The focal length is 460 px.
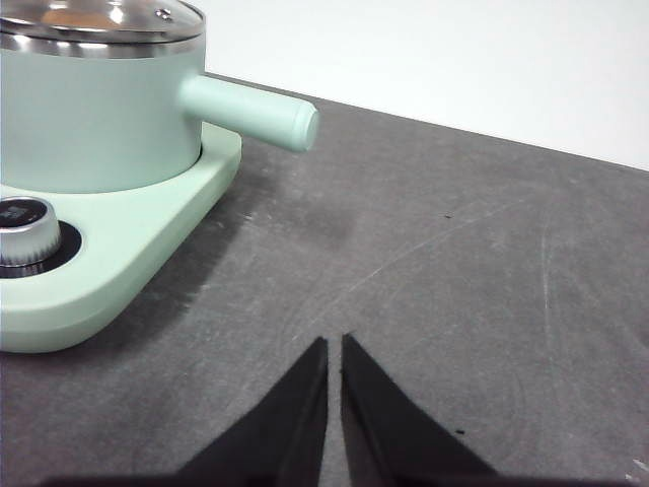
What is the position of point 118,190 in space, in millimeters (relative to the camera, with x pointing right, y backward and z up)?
(-132, -282, 32)

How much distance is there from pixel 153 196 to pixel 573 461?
11.23 inches

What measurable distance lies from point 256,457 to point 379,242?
32.9cm

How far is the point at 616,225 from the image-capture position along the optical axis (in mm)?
508

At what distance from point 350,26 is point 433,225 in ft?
1.231

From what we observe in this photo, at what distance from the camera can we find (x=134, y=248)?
242 mm

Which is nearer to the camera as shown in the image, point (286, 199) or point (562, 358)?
point (562, 358)

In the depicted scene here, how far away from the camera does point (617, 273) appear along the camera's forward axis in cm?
42.1

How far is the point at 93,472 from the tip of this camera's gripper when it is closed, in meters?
0.147

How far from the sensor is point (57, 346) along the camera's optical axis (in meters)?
0.218

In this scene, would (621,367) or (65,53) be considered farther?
(621,367)

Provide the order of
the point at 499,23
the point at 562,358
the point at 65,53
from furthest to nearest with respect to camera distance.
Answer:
the point at 499,23 → the point at 562,358 → the point at 65,53

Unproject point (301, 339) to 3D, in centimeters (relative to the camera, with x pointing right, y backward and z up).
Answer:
(-1.9, -28.6, -6.1)

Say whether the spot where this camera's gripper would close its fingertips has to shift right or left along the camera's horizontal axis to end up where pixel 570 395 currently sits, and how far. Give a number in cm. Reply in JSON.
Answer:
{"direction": "right", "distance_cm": 14.7}

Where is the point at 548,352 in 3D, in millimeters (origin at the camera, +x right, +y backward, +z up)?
(147, -315, -76)

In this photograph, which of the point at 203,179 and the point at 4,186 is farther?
the point at 203,179

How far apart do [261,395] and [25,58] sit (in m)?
0.208

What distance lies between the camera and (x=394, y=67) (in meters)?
0.675

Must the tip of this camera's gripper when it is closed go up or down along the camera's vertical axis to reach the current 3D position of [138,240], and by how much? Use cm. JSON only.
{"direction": "up", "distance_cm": 3.0}

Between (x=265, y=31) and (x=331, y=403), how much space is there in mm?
596

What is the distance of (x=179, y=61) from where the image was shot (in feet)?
0.893

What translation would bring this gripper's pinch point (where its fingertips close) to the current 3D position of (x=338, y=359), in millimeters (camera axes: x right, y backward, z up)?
(2, -154, -42)

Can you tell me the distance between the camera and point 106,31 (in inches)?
9.22

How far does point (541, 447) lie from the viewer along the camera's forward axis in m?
0.251

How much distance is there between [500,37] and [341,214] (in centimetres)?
39.8

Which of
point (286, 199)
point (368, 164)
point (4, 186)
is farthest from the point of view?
point (368, 164)

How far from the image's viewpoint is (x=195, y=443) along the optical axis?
0.218 m
